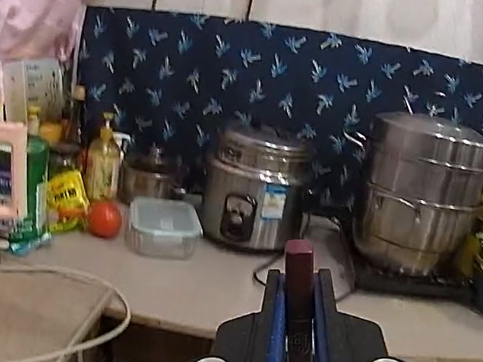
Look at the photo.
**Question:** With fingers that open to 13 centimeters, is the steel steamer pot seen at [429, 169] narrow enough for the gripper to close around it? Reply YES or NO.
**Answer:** NO.

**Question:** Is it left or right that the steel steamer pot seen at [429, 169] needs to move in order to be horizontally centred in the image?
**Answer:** left

